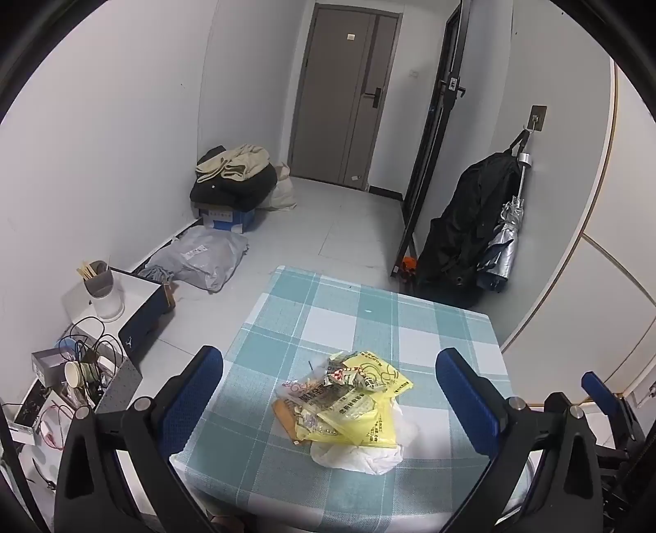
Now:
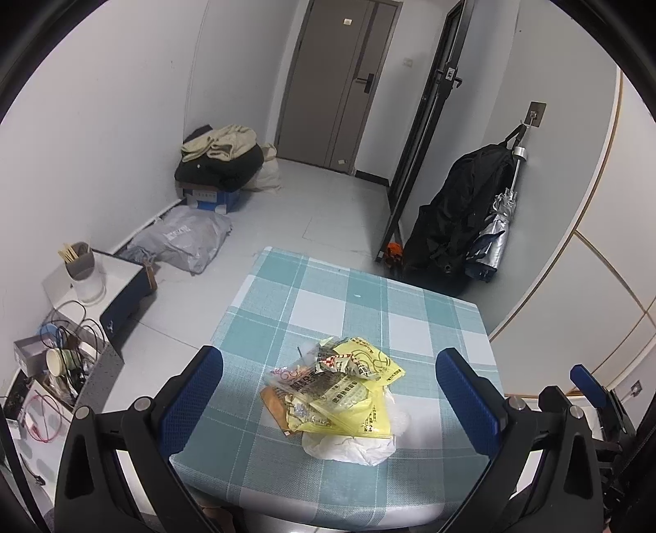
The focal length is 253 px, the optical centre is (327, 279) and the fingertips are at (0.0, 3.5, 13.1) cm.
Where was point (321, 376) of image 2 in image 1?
[330, 388]
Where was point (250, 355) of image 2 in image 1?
[263, 369]
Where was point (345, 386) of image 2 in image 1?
[353, 398]
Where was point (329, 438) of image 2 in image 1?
[337, 447]
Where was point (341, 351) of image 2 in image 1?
[350, 364]
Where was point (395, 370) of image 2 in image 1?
[403, 382]
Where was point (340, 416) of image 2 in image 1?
[346, 426]
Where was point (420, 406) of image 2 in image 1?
[429, 417]
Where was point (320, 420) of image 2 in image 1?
[327, 430]
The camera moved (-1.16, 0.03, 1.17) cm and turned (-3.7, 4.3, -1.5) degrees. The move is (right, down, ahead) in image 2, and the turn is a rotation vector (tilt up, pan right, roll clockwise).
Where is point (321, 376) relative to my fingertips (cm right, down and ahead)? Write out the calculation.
In image 1: (330, 388)
Lens distortion: small
With the camera's turn undone = (330, 388) rotated by (3.7, -4.3, 1.5) degrees = (309, 369)
Disparity in x = 309 − 321 = -12 px
Pixels from centre = 309 − 327 = -18 px
Depth = (focal length × move right − pixels from centre × move ahead) / disparity = (253 × (-1.16) − (-18) × 1.17) / (-12) = (-293.48 − (-21.06)) / (-12) = -272.42 / (-12) = 22.7 cm
Right of the camera ≈ -0.5 cm
Down from the camera ≈ 9.2 cm
Offset = (right, down, depth) − fingertips = (-0.5, 9.2, 22.7) − (0.0, 3.5, 13.1) = (-0.5, 5.7, 9.6) cm
Would closing now pinch that exact spot? no
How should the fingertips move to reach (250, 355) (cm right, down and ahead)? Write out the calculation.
In image 1: (263, 369)
Lens distortion: small
With the camera's turn undone = (263, 369) rotated by (3.7, -4.3, 1.5) degrees = (242, 351)
Disparity in x = 242 − 250 = -8 px, too small to triangulate
Depth by eye ≈ 25.1 cm
Right of the camera ≈ -8.1 cm
Down from the camera ≈ 8.1 cm
Offset = (right, down, depth) − fingertips = (-8.1, 8.1, 25.1) − (0.0, 3.5, 13.1) = (-8.1, 4.6, 12.0) cm
Would closing now pinch that exact spot? no
